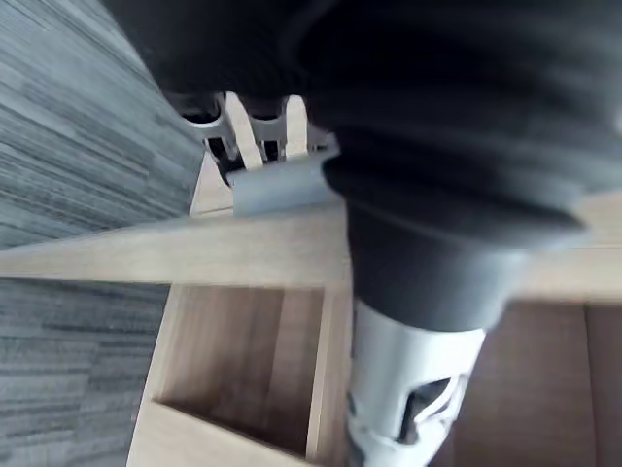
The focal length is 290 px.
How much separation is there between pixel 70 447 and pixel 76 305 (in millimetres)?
258

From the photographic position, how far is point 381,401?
0.215 ft

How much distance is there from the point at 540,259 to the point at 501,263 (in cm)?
2.4

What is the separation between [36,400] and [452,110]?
0.738 m

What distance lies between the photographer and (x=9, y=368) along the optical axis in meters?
0.469

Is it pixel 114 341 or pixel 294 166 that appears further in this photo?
pixel 114 341

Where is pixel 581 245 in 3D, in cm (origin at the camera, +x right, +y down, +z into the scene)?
(5.8, 0.1, 6.4)

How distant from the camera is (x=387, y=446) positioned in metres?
0.066

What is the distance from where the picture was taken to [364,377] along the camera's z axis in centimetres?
6.7

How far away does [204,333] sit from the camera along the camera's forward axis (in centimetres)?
69.4

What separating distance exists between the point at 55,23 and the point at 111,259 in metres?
0.723

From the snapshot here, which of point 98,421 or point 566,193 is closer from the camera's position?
point 566,193

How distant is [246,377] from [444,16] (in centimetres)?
79.1

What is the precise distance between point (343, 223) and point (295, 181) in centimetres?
3.0

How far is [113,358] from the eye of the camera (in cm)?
59.7

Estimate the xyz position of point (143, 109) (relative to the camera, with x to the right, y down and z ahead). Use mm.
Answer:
(-411, -308, 690)

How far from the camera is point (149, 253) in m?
0.135

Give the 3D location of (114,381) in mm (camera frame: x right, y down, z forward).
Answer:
(-416, 287, 596)

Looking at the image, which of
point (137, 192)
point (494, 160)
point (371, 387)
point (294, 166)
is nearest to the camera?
point (494, 160)

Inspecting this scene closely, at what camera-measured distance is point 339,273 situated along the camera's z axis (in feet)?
0.331

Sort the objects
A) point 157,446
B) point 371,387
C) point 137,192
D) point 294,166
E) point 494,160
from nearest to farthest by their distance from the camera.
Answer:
point 494,160, point 371,387, point 294,166, point 157,446, point 137,192

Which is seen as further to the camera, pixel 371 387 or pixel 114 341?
pixel 114 341

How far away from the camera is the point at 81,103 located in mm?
588
